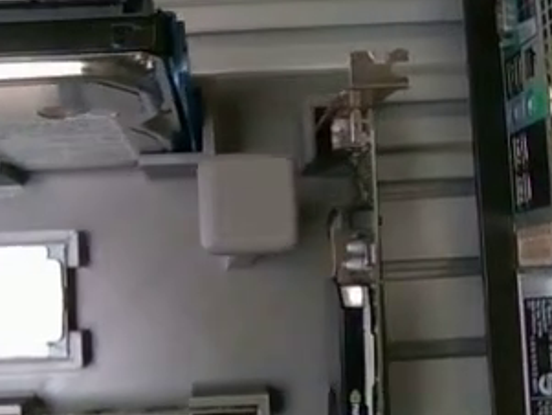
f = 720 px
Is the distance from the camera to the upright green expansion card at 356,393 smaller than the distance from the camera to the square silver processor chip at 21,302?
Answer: Yes
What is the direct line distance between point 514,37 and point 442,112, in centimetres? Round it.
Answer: Roughly 5 cm
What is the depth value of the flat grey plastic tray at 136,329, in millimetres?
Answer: Roughly 338 mm
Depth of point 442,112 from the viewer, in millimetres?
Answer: Roughly 371 mm
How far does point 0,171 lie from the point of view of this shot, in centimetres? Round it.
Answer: Roughly 31 cm
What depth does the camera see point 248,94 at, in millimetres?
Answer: Roughly 360 mm
